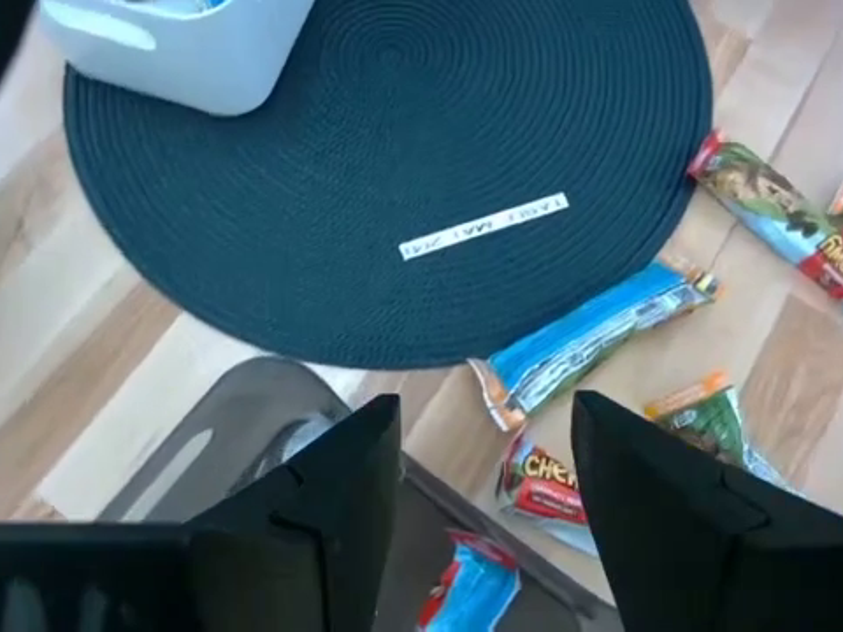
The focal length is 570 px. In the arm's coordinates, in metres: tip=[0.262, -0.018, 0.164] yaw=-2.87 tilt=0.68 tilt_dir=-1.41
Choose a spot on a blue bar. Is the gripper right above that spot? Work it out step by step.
Blue bar: at (469, 588)
Spot straight below the gripper: (427, 476)
Error right in the image ~ 0.017 m
Error up in the image ~ -0.047 m
Image right, in the arm's axes = (cos(yaw), sin(yaw)) = (cos(-2.87), sin(-2.87)) = (-0.963, -0.268)
Image up, in the arm's axes = (-sin(yaw), cos(yaw)) = (0.268, -0.963)
Move = error right * image right + error up * image up = 0.017 * (-0.963, -0.268) + (-0.047) * (0.268, -0.963) = (-0.029, 0.041) m
Target = tip + move = (0.262, -0.018) + (-0.029, 0.041) = (0.233, 0.023) m
Length of the move = sqrt((-0.029)**2 + 0.041**2) = 0.050 m
Lined up (within 0.02 m)? 0.050 >= 0.02, so no
